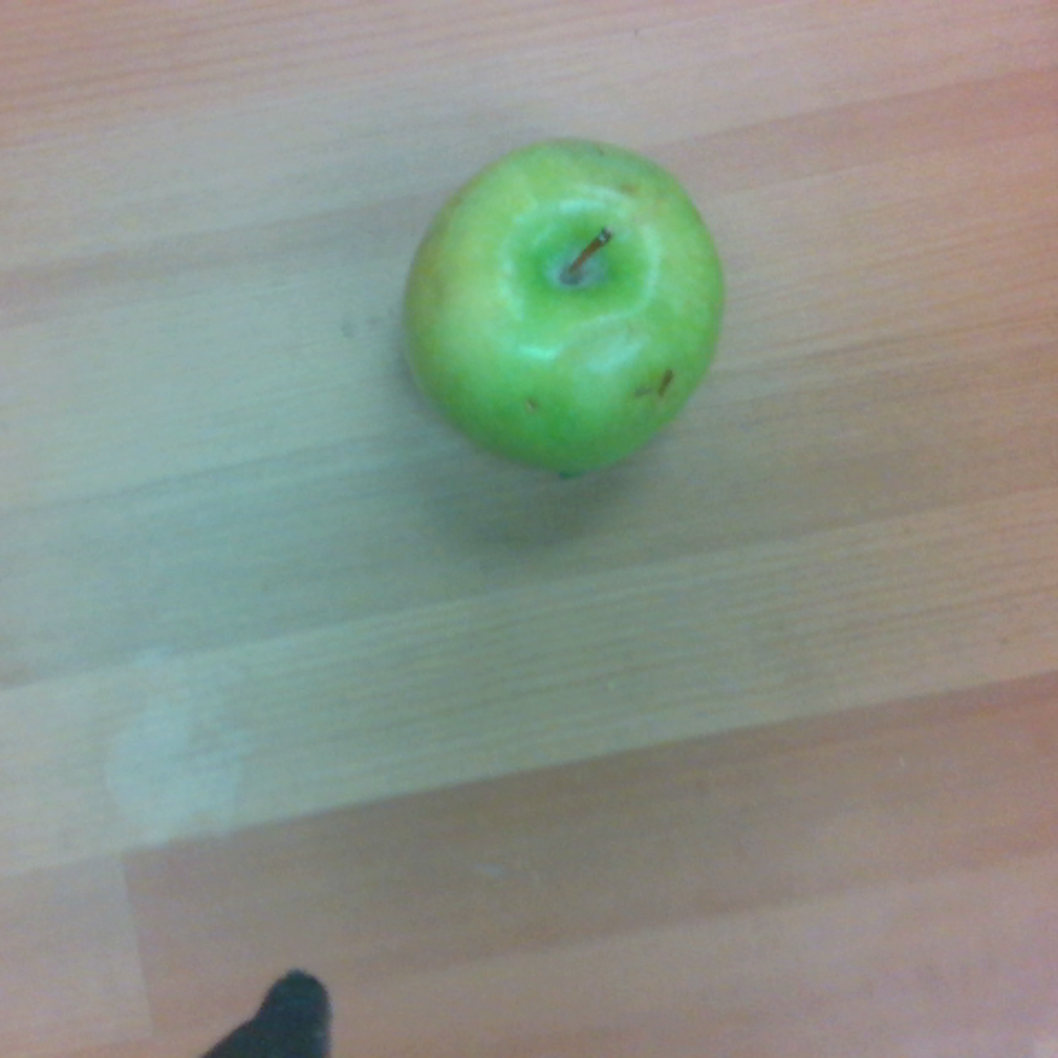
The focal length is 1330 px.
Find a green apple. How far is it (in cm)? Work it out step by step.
Location: (563, 309)
Edges: (449, 420), (681, 188)
Apparent size = sqrt((681 - 449)**2 + (420 - 188)**2) = 328 px
Physical size ~ 6.6 cm
Depth = focal length * physical size / apparent size = 1330 * 6.6 / 328 = 26.8 cm
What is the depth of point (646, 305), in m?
0.266
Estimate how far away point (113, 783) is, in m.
0.315
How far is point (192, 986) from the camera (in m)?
0.314
